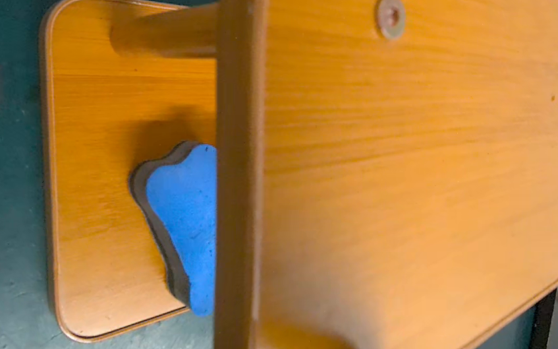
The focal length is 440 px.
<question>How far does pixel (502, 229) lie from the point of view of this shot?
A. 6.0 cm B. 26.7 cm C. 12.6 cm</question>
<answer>C.</answer>
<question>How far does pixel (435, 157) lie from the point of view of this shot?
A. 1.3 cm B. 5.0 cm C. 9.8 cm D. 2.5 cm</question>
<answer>C.</answer>
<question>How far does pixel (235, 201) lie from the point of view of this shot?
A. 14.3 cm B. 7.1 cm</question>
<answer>B.</answer>
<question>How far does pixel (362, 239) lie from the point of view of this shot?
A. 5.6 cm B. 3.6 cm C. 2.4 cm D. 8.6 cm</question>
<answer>D.</answer>
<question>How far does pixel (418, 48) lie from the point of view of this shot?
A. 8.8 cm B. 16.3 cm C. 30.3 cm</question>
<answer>A.</answer>
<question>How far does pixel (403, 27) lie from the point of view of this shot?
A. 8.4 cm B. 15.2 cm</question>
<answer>A.</answer>
